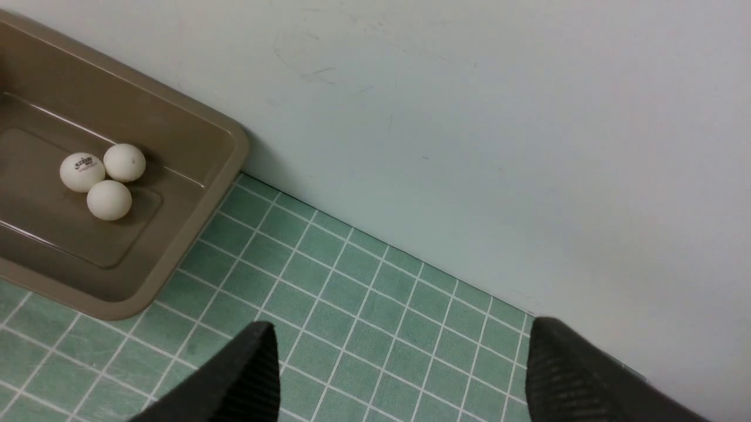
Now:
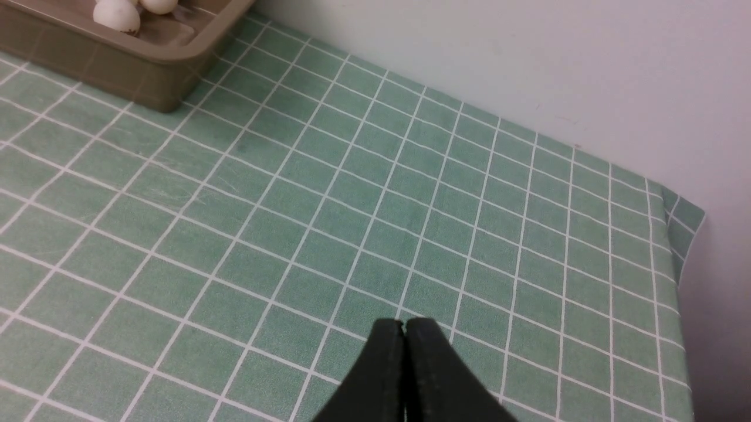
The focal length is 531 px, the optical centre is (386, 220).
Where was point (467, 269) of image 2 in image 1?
out of view
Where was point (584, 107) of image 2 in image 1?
[536, 289]
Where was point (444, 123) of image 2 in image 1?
[399, 293]
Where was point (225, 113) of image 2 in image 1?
[181, 304]
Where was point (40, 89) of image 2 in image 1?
[2, 291]
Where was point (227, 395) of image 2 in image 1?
out of view
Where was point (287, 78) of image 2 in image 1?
[248, 250]
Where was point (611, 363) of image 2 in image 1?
out of view
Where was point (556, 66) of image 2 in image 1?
[511, 258]
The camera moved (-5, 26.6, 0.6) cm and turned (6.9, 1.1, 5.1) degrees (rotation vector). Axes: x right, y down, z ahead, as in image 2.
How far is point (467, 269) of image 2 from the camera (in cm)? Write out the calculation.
In image 1: out of view, so can't triangulate
Depth ≈ 47.8 cm
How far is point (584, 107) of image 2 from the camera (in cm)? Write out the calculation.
In image 1: (536, 289)
Lens distortion: small
With the camera's turn undone = (536, 289) rotated by (-6.9, -1.1, -5.1) degrees = (537, 341)
Parallax in y = 341 - 107 = 234 px
Pixels from centre = 341 - 220 = 121 px
Depth = (focal length * move down - pixels from centre * move ahead) / parallax = (531 * 26.6 - 121 * 0.6) / 234 = (14124.6 - 72.6) / 234 = 14052 / 234 = 60.1 cm
